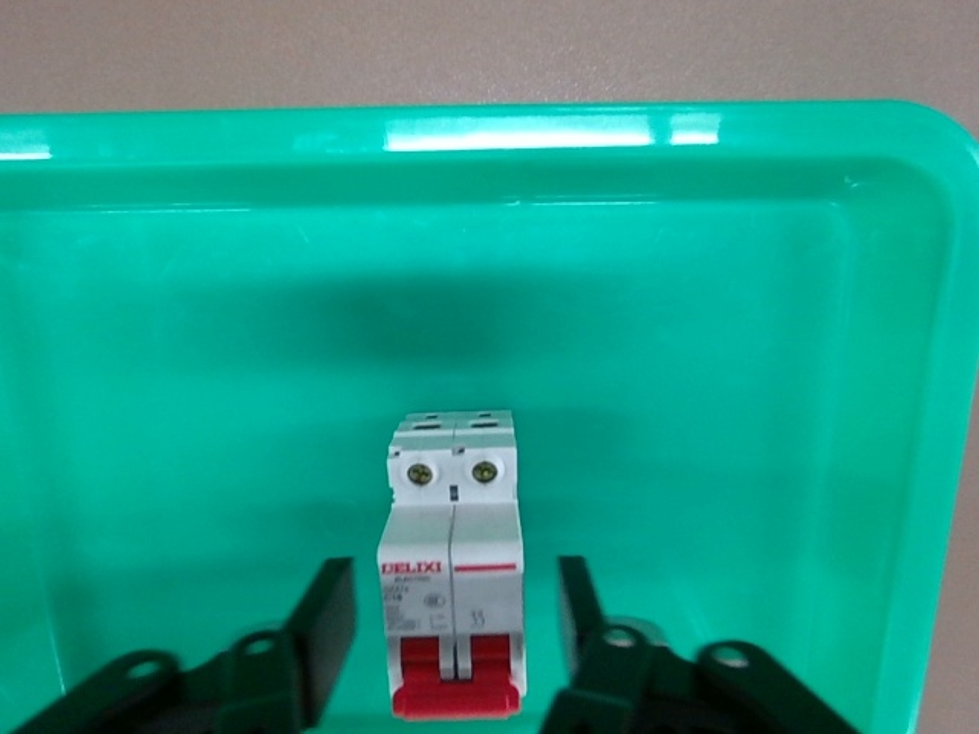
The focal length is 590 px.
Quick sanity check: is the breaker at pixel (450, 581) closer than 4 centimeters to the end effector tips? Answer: Yes.
